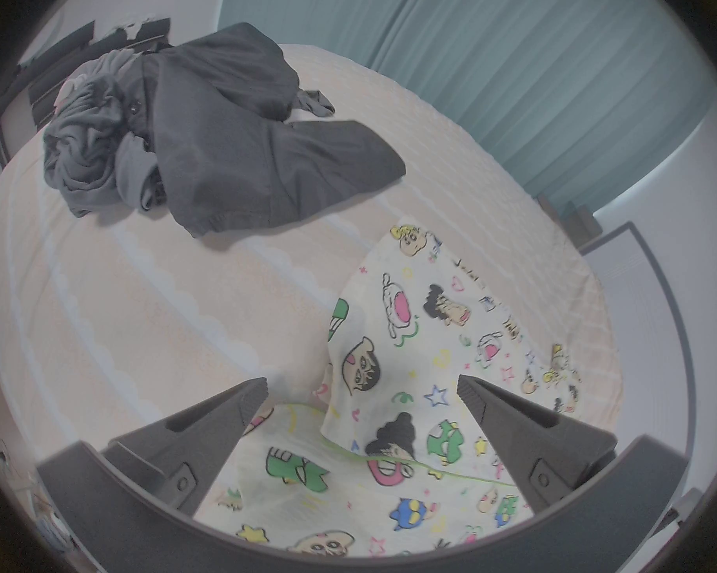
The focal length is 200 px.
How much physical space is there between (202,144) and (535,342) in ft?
1.640

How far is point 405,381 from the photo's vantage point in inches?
6.24

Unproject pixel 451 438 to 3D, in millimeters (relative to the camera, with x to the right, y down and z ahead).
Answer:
(87, 144, 154)

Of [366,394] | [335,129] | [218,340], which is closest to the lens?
[218,340]

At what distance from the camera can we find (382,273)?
19.3 cm

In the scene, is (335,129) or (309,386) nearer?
(309,386)

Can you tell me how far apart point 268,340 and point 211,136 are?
0.511 feet

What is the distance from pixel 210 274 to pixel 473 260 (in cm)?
32.5

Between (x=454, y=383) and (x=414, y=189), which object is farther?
(x=414, y=189)

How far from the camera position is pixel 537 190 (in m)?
1.020

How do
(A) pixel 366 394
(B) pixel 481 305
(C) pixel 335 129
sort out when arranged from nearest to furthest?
(A) pixel 366 394, (C) pixel 335 129, (B) pixel 481 305

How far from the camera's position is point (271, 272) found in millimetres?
159

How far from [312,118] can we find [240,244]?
0.915ft

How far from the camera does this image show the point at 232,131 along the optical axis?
0.115 meters

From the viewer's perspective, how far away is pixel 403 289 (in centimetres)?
19.4

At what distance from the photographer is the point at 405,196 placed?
0.898 feet

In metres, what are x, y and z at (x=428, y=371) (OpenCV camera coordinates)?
(0.064, 0.078, 0.171)

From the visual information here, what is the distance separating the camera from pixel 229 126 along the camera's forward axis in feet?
0.371

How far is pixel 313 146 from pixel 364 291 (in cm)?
15.8

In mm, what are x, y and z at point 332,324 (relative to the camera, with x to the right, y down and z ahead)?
(-21, 30, 156)

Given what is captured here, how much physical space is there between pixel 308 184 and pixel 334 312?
4.81 inches

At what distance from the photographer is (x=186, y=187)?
0.100 meters
